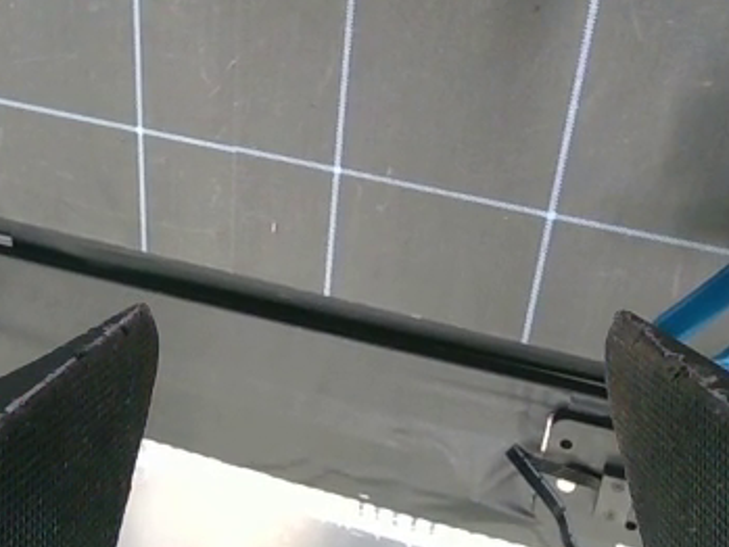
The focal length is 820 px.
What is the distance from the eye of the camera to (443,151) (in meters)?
0.374

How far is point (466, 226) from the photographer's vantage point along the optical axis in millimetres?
387

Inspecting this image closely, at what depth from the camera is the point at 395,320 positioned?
0.425 metres

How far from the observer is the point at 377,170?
389 millimetres

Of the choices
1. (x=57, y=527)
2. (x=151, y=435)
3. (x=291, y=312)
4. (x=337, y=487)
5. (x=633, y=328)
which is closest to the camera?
(x=57, y=527)

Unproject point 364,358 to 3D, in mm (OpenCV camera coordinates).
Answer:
(0, 44, 438)

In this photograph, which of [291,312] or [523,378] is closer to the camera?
[523,378]

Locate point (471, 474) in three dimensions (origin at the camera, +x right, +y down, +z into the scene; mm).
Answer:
(58, 109, 447)

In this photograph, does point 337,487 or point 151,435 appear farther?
point 151,435

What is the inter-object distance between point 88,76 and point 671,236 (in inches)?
11.67

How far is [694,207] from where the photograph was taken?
348 mm

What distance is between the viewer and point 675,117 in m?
0.334

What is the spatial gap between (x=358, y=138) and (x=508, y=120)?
7.2 cm

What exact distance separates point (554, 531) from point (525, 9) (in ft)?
0.904

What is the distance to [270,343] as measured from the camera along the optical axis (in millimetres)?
453

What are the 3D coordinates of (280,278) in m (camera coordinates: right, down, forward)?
(-0.044, 0.002, 0.435)

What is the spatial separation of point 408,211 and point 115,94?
162mm

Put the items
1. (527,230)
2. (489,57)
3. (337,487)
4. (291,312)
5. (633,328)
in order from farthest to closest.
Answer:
(337,487), (291,312), (527,230), (489,57), (633,328)

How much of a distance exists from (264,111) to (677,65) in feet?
0.623

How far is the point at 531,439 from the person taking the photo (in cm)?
42.5

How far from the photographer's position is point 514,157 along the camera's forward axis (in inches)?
14.35

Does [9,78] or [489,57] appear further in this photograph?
[9,78]

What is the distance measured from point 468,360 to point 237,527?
7.98 inches
